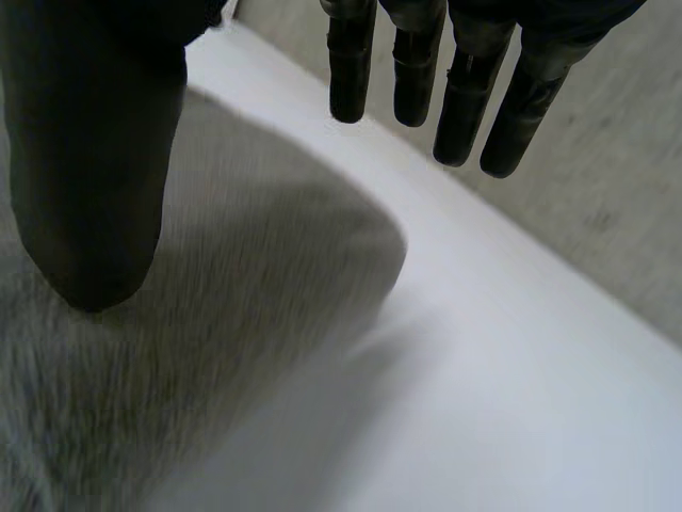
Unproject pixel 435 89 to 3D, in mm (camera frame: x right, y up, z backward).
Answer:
(150, 249, -638)

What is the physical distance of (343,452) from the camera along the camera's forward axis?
166 mm

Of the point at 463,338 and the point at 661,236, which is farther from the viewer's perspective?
the point at 661,236

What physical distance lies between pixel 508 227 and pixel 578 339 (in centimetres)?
23.2

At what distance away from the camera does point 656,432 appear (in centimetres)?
29.7

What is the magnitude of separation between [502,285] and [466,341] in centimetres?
13.3

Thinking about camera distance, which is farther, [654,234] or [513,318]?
[654,234]

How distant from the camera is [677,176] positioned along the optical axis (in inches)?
19.12

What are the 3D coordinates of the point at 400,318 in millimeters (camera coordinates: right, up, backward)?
(39, -41, -261)

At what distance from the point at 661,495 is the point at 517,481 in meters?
0.116

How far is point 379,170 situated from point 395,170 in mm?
39

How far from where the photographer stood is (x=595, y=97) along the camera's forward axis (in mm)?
521

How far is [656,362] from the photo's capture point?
422 mm

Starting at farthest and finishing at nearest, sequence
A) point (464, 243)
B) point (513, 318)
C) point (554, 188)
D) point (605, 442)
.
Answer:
point (554, 188), point (464, 243), point (513, 318), point (605, 442)

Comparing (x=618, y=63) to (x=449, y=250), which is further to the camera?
(x=618, y=63)

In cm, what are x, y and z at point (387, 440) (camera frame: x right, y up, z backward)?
(2.2, -8.2, -18.4)

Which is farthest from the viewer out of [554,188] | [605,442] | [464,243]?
[554,188]

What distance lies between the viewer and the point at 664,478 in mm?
255

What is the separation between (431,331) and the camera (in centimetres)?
26.4

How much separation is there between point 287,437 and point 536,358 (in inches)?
8.32

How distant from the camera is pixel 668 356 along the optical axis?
0.457 m

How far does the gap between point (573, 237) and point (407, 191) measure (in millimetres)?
251

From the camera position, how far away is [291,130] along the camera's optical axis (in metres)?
0.489
